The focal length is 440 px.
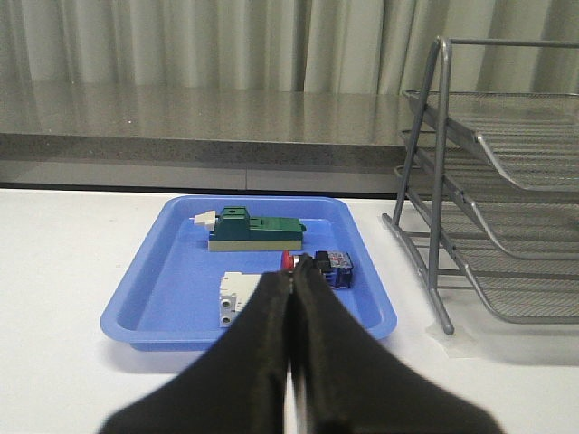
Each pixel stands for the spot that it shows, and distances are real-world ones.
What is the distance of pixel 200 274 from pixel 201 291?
0.035 meters

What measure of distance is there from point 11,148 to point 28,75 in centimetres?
61.8

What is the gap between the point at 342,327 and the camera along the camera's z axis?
8.6 centimetres

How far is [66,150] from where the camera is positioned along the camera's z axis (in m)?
0.722

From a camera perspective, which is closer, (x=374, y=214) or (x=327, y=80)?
(x=374, y=214)

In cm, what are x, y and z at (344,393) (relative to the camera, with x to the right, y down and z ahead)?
(0.8, 2.8, 6.3)

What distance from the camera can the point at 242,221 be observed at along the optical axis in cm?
54.9

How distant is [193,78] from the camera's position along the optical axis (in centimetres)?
119.8

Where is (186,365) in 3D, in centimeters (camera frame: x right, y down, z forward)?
(-8.8, 14.3, 37.9)

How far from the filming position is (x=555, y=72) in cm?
124.1

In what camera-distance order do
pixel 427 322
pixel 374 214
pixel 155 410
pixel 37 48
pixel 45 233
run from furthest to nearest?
pixel 37 48 → pixel 374 214 → pixel 45 233 → pixel 427 322 → pixel 155 410

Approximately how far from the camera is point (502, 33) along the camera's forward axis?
4.025 ft

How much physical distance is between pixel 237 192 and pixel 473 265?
0.403 metres

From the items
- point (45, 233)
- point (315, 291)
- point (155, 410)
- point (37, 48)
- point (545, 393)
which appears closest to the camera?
point (155, 410)

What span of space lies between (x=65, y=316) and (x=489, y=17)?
118.2 centimetres

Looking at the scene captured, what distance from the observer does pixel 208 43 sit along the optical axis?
3.913 feet

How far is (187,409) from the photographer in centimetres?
6.0

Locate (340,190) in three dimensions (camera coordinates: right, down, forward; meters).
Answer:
(0.087, -0.011, 0.762)

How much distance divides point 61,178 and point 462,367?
66.6 cm

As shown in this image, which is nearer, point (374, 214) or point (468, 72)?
point (374, 214)

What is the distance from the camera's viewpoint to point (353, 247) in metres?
0.530

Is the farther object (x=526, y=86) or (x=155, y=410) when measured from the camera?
(x=526, y=86)

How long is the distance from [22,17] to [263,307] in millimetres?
1353
